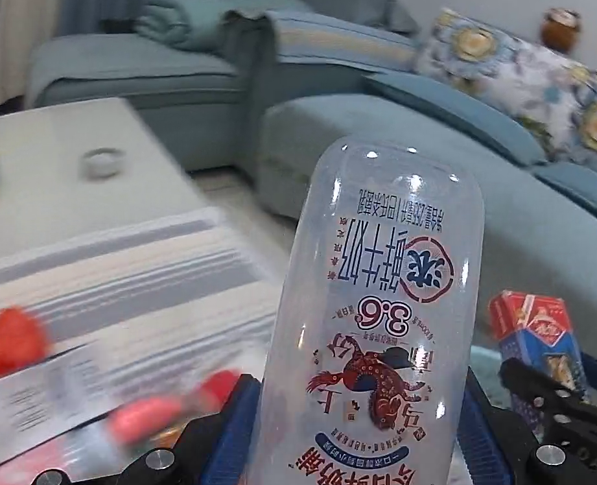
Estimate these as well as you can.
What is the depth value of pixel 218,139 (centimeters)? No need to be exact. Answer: 139
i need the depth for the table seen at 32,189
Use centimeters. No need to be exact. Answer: 54
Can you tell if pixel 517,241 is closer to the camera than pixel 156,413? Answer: No
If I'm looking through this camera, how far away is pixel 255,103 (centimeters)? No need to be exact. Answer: 129
